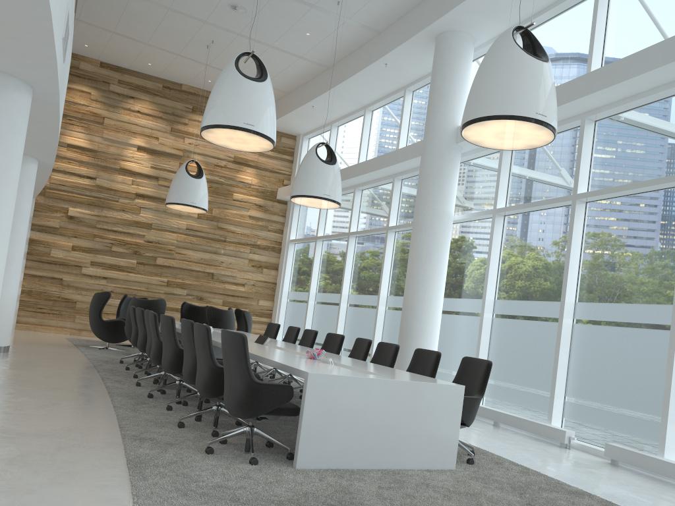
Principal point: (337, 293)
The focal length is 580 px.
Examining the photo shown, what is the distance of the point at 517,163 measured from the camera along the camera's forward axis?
29.6 ft

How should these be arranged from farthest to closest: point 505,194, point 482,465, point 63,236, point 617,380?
point 63,236, point 505,194, point 617,380, point 482,465

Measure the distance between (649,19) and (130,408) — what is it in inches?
296

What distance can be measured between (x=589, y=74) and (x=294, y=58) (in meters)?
7.25

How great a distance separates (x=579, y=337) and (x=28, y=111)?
683cm

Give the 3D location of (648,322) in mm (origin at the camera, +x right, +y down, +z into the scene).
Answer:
(3494, 326, 6571)

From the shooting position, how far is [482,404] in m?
8.96

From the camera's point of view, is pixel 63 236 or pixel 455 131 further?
pixel 63 236

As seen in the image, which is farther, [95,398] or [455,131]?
[455,131]

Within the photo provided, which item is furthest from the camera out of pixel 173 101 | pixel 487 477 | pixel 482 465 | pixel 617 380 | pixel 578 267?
pixel 173 101

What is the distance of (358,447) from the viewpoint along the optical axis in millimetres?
4628

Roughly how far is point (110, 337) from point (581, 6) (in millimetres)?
9782

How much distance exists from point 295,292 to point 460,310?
21.9 ft

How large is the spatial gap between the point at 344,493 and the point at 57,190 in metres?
12.6

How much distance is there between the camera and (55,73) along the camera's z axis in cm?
545

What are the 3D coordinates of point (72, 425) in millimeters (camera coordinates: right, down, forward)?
(-2225, 1106, 4902)

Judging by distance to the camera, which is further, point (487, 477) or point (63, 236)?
point (63, 236)

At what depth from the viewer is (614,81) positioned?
6.79 m

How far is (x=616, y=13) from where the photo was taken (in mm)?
7645

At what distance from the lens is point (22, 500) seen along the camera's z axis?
3084mm

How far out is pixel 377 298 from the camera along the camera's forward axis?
12.2 metres

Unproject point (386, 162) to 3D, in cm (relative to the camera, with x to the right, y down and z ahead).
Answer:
(97, -259, 1155)

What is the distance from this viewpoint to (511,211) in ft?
28.6
